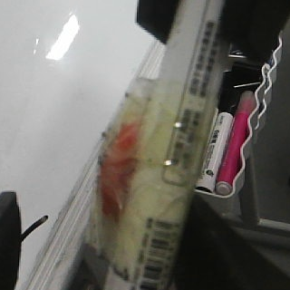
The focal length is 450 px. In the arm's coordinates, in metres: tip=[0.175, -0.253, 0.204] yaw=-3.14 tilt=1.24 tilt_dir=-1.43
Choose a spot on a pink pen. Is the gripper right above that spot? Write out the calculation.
Pink pen: at (234, 142)
Where the gripper would land: (100, 231)
Gap right in the picture ≈ 0.056 m
Gap up in the picture ≈ 0.240 m
Picture right, in the arm's axes = (cos(yaw), sin(yaw)) = (cos(-3.14), sin(-3.14)) = (-1.000, -0.002)
Picture up, in the arm's axes = (-sin(yaw), cos(yaw)) = (0.002, -1.000)
Move = gap right × picture right + gap up × picture up = 0.056 × (-1.000, -0.002) + 0.240 × (0.002, -1.000) = (-0.056, -0.240) m
Target = tip + move = (0.175, -0.253) + (-0.056, -0.240) = (0.119, -0.493) m
Distance to move = √((-0.056)² + (-0.240)²) = 0.246 m
Lined up (within 0.02 m)? 0.246 ≥ 0.02, so no
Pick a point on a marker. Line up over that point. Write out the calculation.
Marker: at (217, 152)
Where the gripper would land: (100, 231)
Gap right in the picture ≈ 0.038 m
Gap up in the picture ≈ 0.230 m
Picture right, in the arm's axes = (cos(yaw), sin(yaw)) = (cos(-3.14), sin(-3.14)) = (-1.000, -0.002)
Picture up, in the arm's axes = (-sin(yaw), cos(yaw)) = (0.002, -1.000)
Move = gap right × picture right + gap up × picture up = 0.038 × (-1.000, -0.002) + 0.230 × (0.002, -1.000) = (-0.038, -0.230) m
Target = tip + move = (0.175, -0.253) + (-0.038, -0.230) = (0.137, -0.483) m
Distance to move = √((-0.038)² + (-0.230)²) = 0.233 m
Lined up already (within 0.02 m)? 0.233 ≥ 0.02, so no
